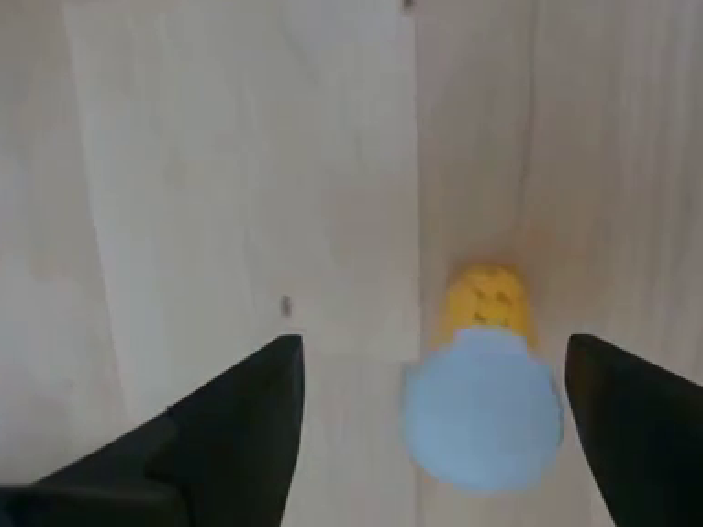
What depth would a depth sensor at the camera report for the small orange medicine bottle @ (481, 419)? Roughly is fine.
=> 9 cm
